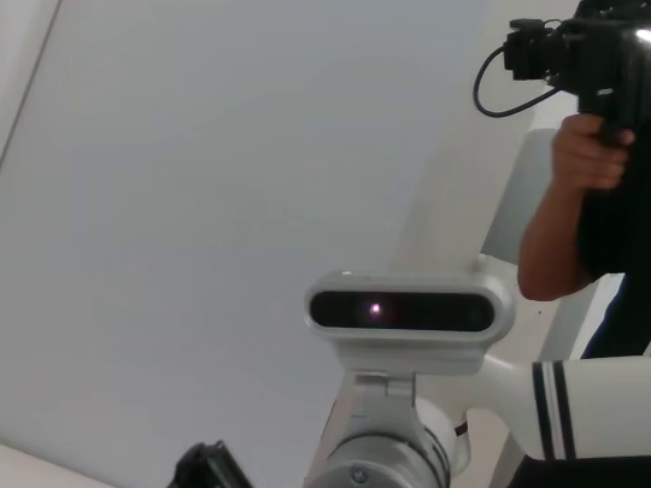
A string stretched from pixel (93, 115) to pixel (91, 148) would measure 3cm.
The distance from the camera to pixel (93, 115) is 70cm.
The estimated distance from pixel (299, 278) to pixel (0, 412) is 32cm.
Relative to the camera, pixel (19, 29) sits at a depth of 66cm.
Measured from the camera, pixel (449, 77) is 69cm away.
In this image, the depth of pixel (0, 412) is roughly 72cm.
